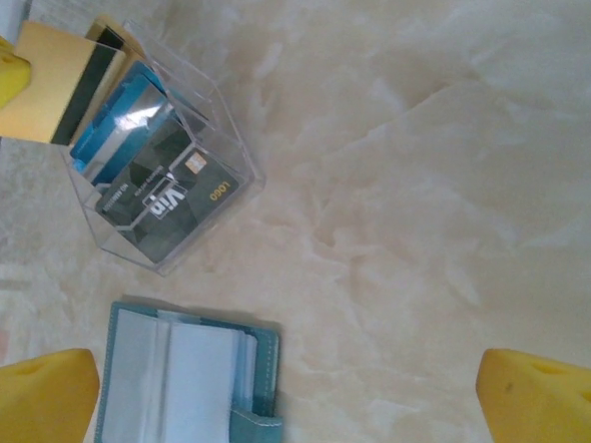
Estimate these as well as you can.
Operator: Report the point-to-point distance between the spot at [166, 358] and the spot at [121, 187]. (Unit: mm)
Robot: 109 mm
Operator: How far away does the spot at [263, 248] sit from the point where this was shot? (Unit: mm)
Robot: 223 mm
Operator: How far is the spot at [166, 358] from me, looking through this camera? (Unit: mm)
Robot: 241 mm
Operator: the camera and the spot at [171, 217] less than 500 mm apart? (Y/N)
Robot: Y
Operator: Depth of the spot at [353, 18] from the viewer? (Unit: mm)
Robot: 213 mm
Operator: Measure the straight-line distance from the spot at [263, 248] to the spot at [171, 217]. (Unit: mm)
Robot: 66 mm
